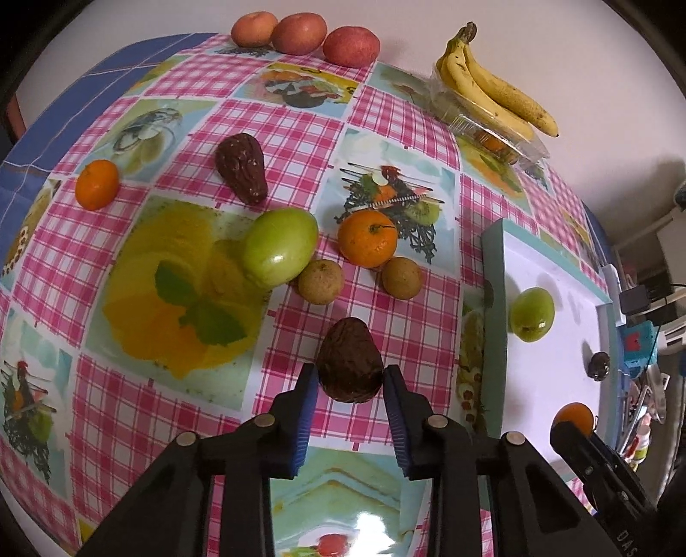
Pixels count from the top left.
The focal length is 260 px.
### With x increasing to the right across the image, is the x-coordinate of the green fruit seen at (532, 312) less than that of the orange seen at (368, 236)?
1. yes 2. no
2. no

### Reading the picture like a line of English text, which of the green fruit seen at (532, 312) or the orange seen at (368, 236) would you reach first?
1. the orange 2. the green fruit
1. the orange

